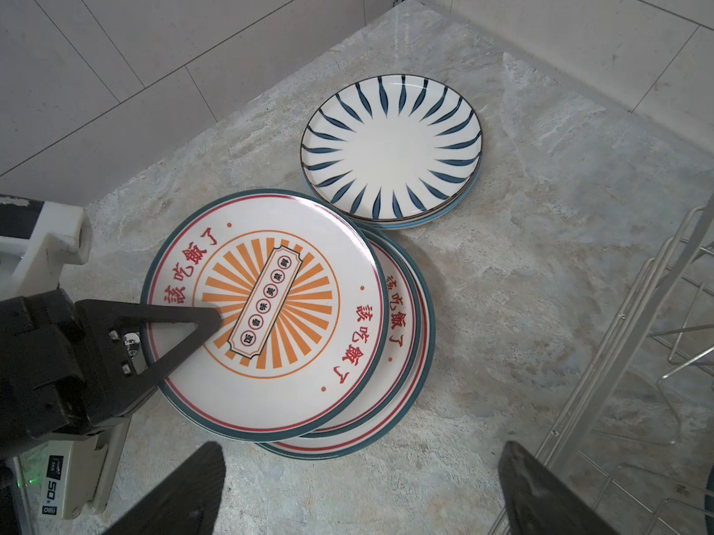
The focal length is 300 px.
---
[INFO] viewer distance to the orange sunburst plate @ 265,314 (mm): 234
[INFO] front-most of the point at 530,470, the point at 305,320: point at 530,470
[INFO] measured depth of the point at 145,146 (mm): 450
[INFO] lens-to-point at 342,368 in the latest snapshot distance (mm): 218
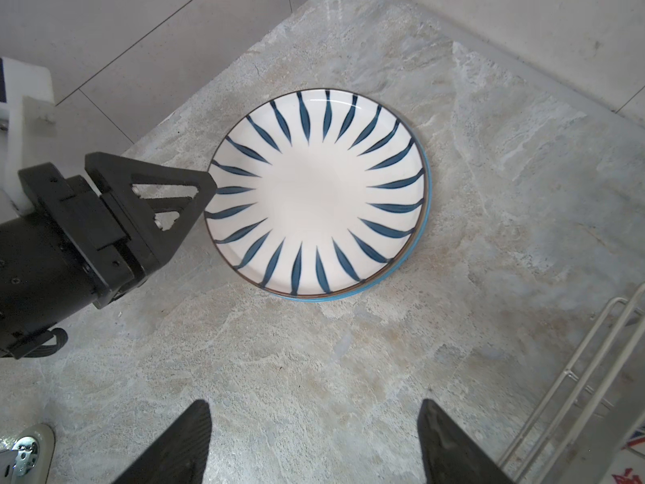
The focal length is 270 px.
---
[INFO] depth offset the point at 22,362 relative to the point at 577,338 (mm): 35
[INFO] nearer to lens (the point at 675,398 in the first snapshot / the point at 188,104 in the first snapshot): point at 675,398 in the first snapshot
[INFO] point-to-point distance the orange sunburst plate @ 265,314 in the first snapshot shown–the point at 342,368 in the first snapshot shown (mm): 72
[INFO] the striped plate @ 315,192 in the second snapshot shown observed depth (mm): 261
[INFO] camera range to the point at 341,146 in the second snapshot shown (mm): 274
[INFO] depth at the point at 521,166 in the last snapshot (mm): 267
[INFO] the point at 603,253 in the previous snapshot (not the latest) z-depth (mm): 296
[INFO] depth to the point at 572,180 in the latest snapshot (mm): 258
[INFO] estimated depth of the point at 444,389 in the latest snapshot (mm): 208
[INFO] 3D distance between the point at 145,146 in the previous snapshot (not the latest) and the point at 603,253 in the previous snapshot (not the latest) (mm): 593
